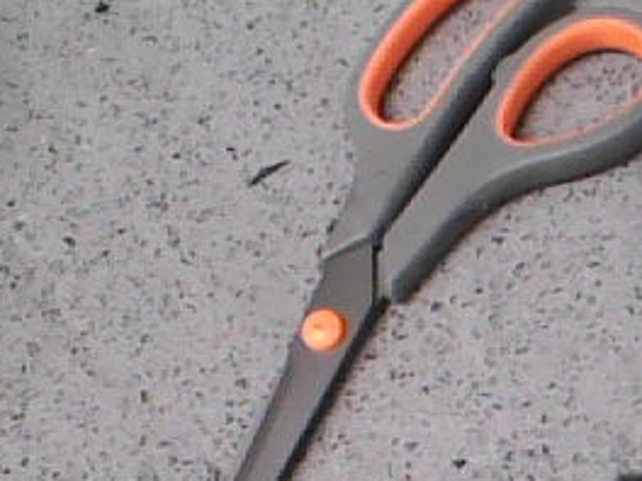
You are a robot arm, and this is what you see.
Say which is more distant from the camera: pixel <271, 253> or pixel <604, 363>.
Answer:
Pixel <271, 253> is more distant.
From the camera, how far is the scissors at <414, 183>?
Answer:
Maybe 11.4 inches.
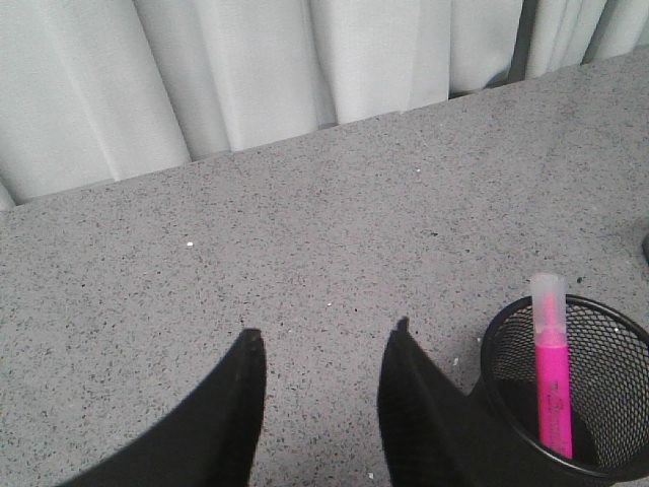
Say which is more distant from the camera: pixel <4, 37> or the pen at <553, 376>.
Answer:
Pixel <4, 37> is more distant.
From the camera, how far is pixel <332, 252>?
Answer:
Maybe 15.9 inches.
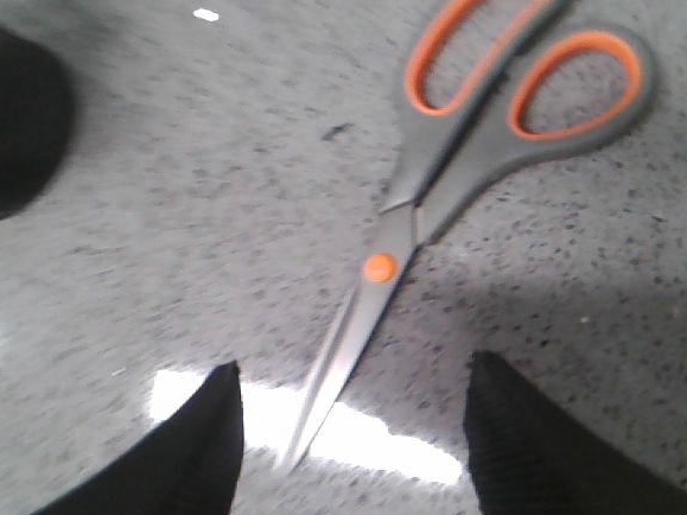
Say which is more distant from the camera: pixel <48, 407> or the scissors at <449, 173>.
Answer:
Pixel <48, 407> is more distant.
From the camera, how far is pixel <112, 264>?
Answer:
Maybe 9.2 inches.
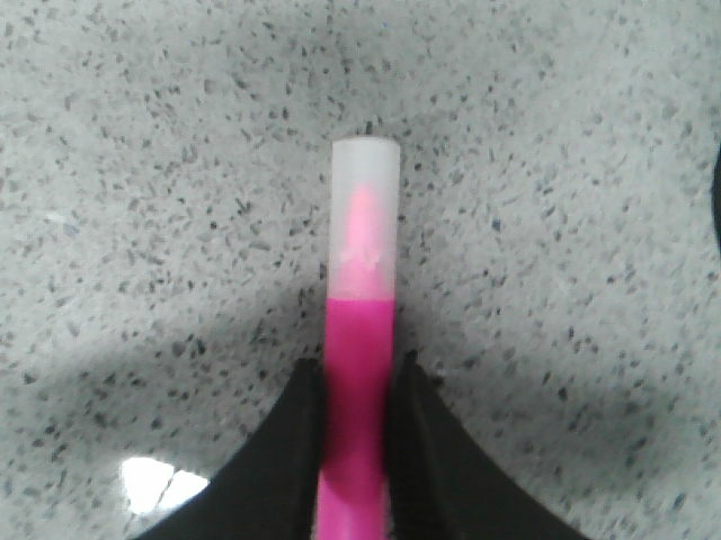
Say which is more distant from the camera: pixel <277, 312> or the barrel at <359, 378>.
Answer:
Pixel <277, 312> is more distant.
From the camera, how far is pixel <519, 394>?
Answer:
Maybe 5.1 inches.
